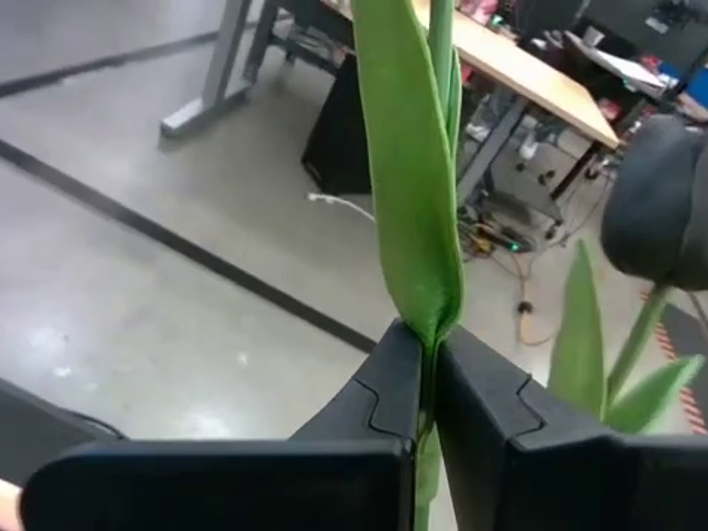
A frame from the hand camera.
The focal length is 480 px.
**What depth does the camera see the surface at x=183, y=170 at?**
roughly 189.0 centimeters

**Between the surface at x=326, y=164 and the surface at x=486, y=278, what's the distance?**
roughly 90.5 centimeters

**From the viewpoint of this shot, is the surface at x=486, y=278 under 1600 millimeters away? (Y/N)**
N

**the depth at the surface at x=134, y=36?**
roughly 250.6 centimeters

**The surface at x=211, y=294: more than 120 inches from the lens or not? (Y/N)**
N

